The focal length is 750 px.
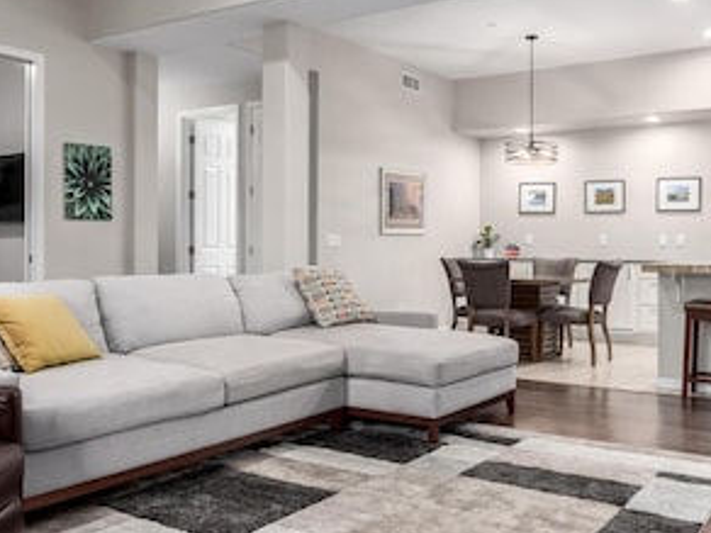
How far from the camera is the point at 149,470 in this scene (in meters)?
3.14

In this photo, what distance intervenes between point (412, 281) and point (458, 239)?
3.91 ft

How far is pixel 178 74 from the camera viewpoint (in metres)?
8.10

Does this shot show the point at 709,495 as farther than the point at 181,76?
No

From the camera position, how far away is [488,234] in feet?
29.1

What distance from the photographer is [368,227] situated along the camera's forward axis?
7.16 metres

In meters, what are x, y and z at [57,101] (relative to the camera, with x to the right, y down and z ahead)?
(-2.23, -1.26, 5.98)

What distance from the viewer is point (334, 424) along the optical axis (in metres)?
4.07

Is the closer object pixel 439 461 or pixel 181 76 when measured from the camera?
pixel 439 461

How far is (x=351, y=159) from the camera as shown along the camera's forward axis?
696cm

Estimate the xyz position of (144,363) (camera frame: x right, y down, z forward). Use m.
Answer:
(-0.91, 0.43, 3.46)

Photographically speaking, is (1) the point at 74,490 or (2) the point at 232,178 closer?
(1) the point at 74,490

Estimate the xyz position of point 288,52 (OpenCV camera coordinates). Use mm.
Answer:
(-478, -1601, 5670)

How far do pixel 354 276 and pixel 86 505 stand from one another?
4141 mm

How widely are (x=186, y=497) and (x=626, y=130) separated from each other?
6.80m

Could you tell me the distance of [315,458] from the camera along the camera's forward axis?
3603mm

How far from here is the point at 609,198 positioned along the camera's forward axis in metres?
8.32

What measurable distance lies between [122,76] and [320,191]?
1.86m

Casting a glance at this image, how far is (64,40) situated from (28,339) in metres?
3.54

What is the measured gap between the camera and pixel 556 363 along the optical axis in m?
6.40

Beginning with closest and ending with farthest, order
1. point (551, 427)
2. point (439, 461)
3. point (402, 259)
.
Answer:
1. point (439, 461)
2. point (551, 427)
3. point (402, 259)

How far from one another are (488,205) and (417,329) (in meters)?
4.81

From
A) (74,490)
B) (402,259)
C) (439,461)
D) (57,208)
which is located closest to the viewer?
(74,490)
